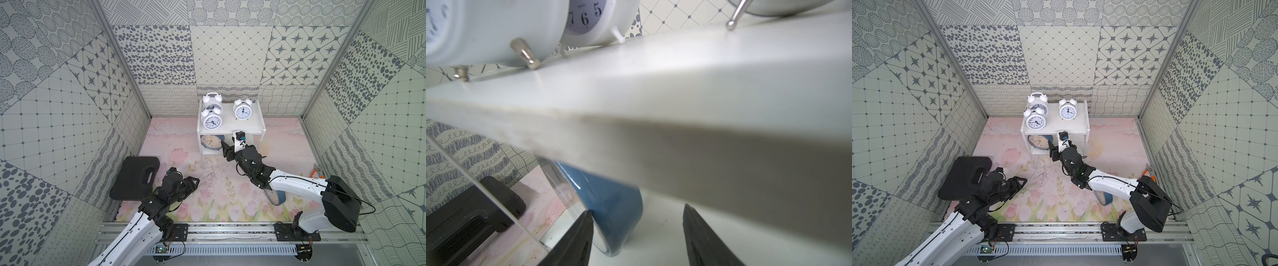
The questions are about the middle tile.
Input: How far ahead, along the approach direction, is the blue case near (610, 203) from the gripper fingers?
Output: 6 millimeters in the pointing direction.
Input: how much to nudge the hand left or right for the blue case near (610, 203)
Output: Should be 18 millimeters left.
